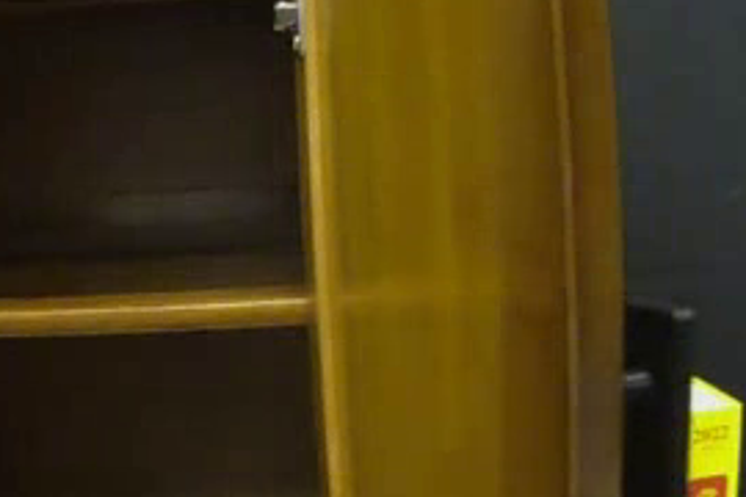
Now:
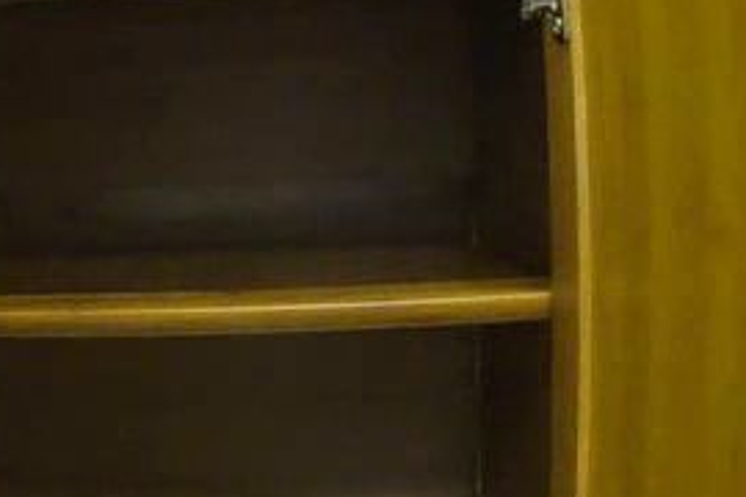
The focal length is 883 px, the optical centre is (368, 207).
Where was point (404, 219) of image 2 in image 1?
[242, 227]
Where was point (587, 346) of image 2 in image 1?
[328, 351]
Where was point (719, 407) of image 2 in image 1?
[403, 406]
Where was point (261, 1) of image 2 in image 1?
[104, 20]
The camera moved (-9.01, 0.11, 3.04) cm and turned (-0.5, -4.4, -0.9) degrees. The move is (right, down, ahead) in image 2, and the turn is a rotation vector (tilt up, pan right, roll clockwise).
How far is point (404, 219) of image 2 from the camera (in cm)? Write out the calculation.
Match in image 1: (242, 227)
Lens distortion: small
Corrected for the turn = (242, 227) rotated by (0.5, 4.4, 0.9) degrees = (310, 218)
Parallax in x = 310 − 404 = -94 px
Pixels from centre = 310 − 368 = -58 px
Depth = (focal length × move right − pixels from centre × move ahead) / parallax = (883 × (-9.01) − (-58) × 3.04) / (-94) = (-7955.83 − (-176.32)) / (-94) = -7779.51 / (-94) = 82.8 cm
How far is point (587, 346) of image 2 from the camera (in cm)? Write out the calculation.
Match in image 1: (328, 351)
Lens distortion: too large to triangulate
Depth ≈ 42.3 cm
